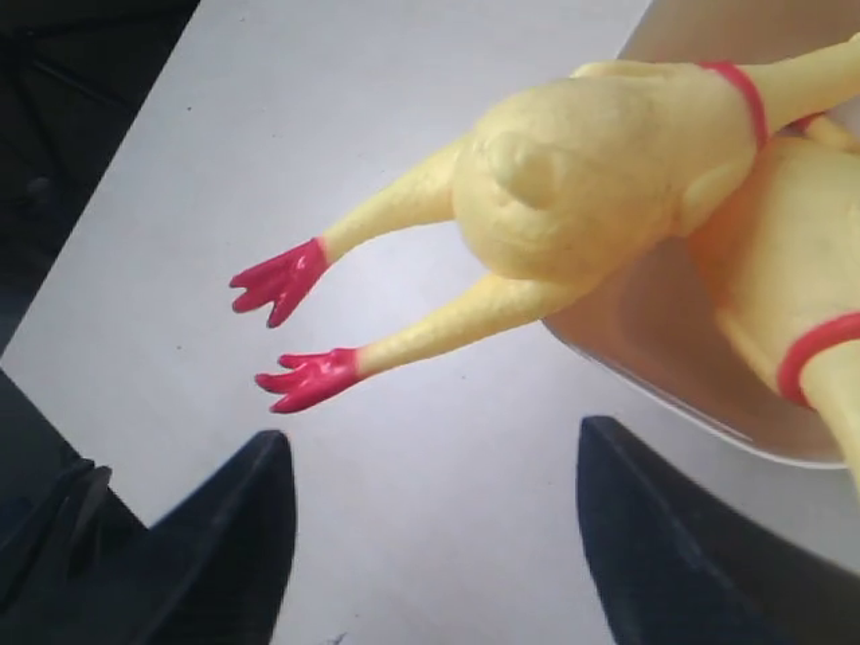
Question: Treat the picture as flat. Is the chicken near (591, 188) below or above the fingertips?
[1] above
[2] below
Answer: 1

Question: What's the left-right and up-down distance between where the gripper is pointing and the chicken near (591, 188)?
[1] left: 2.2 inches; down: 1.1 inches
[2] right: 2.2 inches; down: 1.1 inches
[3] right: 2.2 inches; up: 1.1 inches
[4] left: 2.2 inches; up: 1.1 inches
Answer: 3

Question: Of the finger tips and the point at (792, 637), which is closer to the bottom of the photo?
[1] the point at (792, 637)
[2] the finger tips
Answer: 1

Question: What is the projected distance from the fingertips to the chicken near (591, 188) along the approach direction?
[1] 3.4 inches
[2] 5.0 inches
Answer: 2

